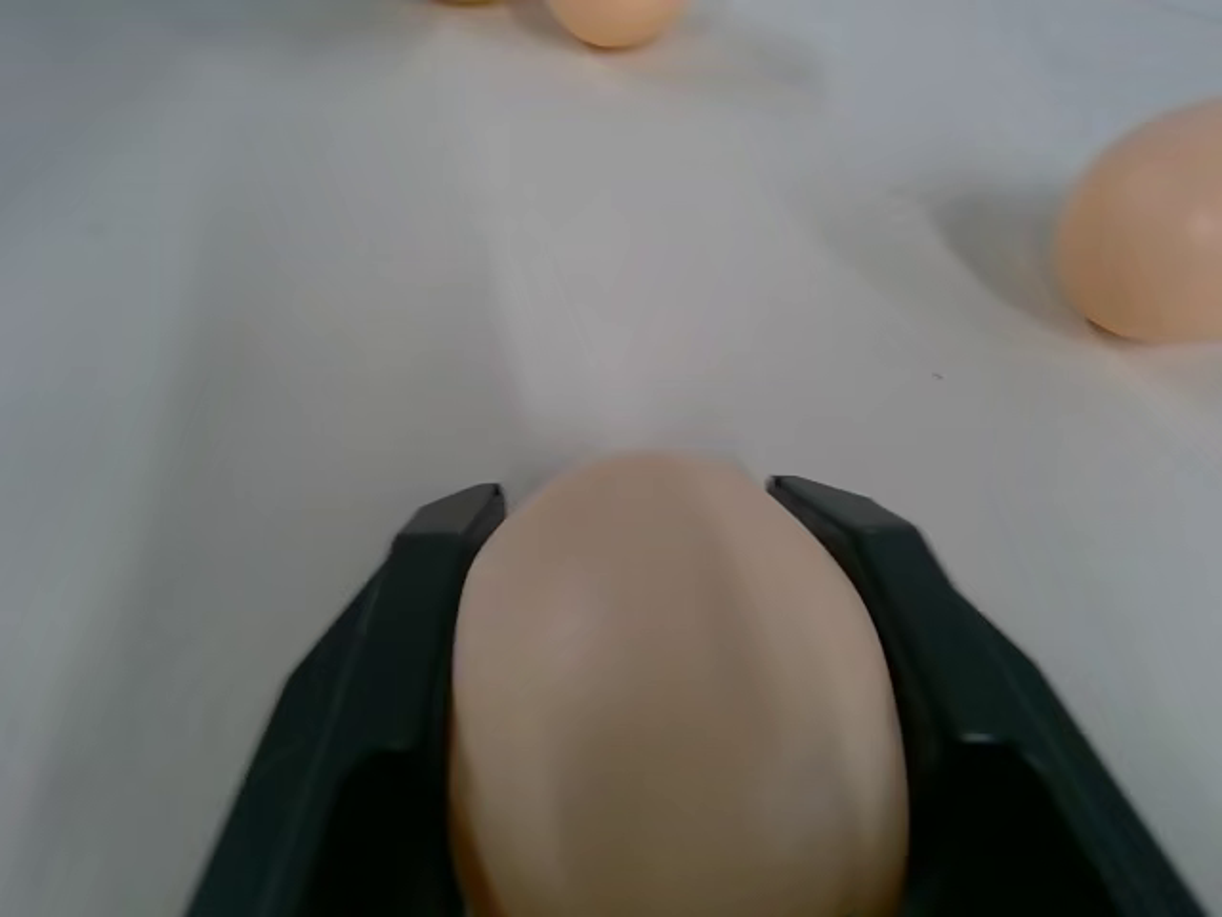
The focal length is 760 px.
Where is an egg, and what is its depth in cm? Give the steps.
Position in the image: (676, 744)
Edge pixels: (453, 685), (890, 685)
Apparent size = 890 - 453 = 437 px
Actual size ≈ 3.6 cm
Distance = focal length * actual size / apparent size = 760 * 3.6 / 437 = 6.3 cm
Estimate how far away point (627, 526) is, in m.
0.071
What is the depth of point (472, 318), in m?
0.146
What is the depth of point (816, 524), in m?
0.081
